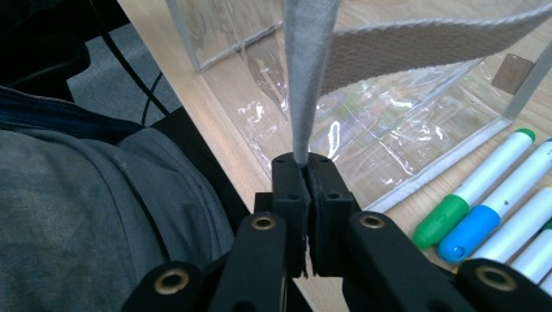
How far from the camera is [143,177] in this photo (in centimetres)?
26.3

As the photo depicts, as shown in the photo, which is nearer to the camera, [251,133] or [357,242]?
[357,242]

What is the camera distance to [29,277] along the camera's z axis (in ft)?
0.52

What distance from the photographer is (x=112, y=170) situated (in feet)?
0.80

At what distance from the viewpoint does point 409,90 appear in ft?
0.88

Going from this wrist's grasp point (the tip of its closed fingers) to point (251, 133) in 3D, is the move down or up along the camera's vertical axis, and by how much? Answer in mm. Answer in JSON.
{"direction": "up", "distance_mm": 28}

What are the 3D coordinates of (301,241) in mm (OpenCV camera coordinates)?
(7, 24, 78)

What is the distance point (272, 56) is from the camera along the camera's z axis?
31.8 centimetres

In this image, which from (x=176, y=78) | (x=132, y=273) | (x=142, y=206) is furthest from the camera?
(x=176, y=78)

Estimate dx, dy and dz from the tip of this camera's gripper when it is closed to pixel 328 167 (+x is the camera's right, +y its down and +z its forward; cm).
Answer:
(1.0, -0.3, -1.3)

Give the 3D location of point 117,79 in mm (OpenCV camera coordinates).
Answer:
(-756, -365, 1350)

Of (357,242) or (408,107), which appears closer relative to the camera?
(357,242)

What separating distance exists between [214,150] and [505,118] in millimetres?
252

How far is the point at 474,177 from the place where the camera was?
8.09 inches

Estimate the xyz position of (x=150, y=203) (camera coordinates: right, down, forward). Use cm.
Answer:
(-10.6, 4.0, 23.9)

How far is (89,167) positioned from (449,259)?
281mm

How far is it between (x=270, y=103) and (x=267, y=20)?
140 millimetres

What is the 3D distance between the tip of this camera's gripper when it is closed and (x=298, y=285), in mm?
117

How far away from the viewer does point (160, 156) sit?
1.079ft

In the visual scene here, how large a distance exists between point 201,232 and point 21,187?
131mm

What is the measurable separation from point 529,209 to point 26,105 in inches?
17.65

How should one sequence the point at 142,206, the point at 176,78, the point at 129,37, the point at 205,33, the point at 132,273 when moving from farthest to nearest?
the point at 129,37 > the point at 205,33 > the point at 176,78 > the point at 142,206 > the point at 132,273

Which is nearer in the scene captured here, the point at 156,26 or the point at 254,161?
the point at 254,161

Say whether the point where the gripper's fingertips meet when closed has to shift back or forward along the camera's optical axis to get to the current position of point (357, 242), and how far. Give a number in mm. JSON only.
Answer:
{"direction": "back", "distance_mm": 47}

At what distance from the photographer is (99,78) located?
1.37 m

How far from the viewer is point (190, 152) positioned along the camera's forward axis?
33.9 cm

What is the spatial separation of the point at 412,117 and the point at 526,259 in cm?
13.0
